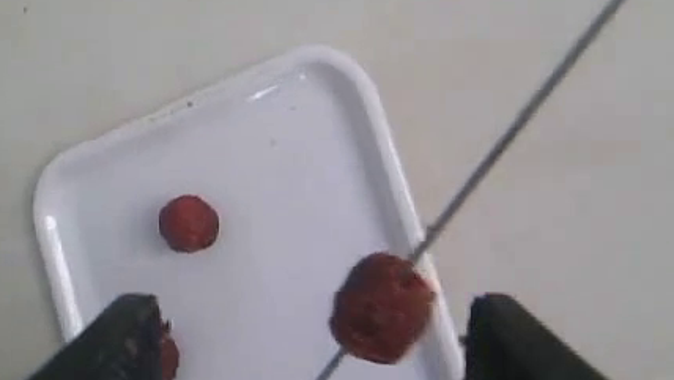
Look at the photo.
### Tell me if the tool tip is pointed at the white tray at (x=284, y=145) with no more than 3 cm of miss. Format: JSON
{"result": false}

### In gripper-forward terms, how far away is the white tray from the tips, in centimetres? Format: JSON
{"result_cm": 21.3}

